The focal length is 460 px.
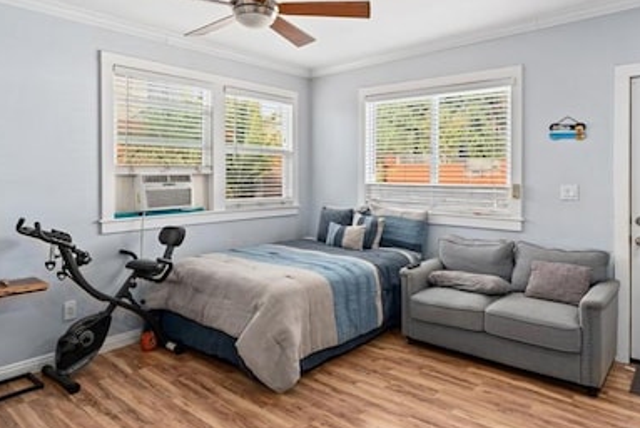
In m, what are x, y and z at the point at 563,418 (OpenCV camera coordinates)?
(1.39, 1.16, 2.61)

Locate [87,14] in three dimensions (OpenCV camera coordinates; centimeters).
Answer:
(-175, -151, 348)

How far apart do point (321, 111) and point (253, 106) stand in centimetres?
88

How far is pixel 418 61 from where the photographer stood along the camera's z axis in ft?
14.4

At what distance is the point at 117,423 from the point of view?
2.68 metres

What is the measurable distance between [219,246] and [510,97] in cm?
299

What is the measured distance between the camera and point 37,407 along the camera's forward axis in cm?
289

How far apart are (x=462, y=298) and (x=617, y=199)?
1340mm

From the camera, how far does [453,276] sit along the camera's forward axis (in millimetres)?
3658

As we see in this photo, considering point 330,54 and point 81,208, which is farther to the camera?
point 330,54

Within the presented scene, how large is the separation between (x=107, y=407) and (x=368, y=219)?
2638 mm

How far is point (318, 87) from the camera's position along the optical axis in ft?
17.5

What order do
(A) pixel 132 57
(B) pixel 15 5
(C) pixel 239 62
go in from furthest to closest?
(C) pixel 239 62, (A) pixel 132 57, (B) pixel 15 5

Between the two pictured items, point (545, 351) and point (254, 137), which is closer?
point (545, 351)

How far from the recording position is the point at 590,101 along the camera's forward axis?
133 inches

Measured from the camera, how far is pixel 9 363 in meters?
3.27

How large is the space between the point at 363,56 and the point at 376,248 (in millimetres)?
1997

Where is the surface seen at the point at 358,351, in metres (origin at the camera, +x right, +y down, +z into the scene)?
(0.31, 1.08, 3.67)

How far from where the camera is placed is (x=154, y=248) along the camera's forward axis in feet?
13.3

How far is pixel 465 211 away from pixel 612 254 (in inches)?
48.6

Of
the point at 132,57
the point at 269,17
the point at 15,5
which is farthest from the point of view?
the point at 132,57

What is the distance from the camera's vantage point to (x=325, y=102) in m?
5.27

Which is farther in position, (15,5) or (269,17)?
(15,5)
